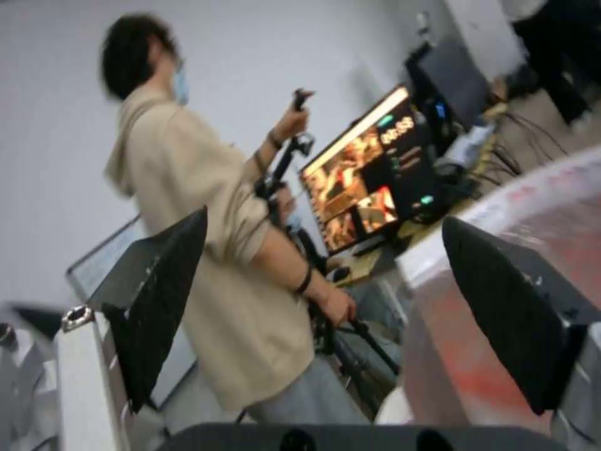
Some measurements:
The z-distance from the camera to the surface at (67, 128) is 2.33 meters.
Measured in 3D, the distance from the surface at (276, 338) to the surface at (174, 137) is 0.46 meters.
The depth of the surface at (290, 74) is 3.51 meters.
